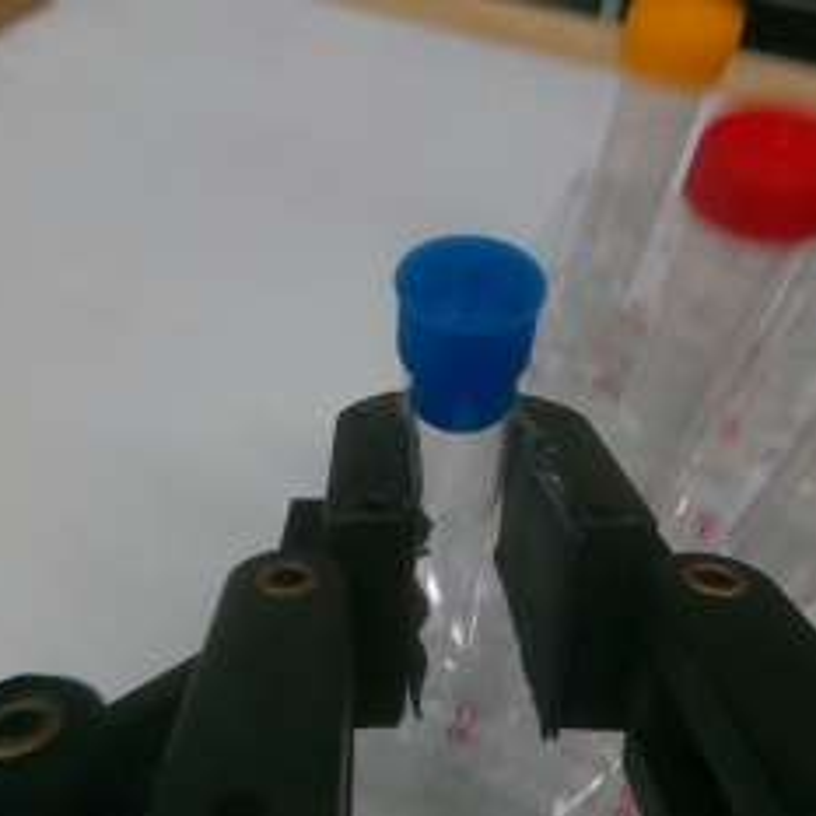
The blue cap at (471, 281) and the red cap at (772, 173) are 5.5 cm apart.
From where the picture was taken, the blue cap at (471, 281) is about 6.9 cm away.
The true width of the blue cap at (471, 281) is 1.2 cm.
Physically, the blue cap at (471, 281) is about 2.0 cm in length.
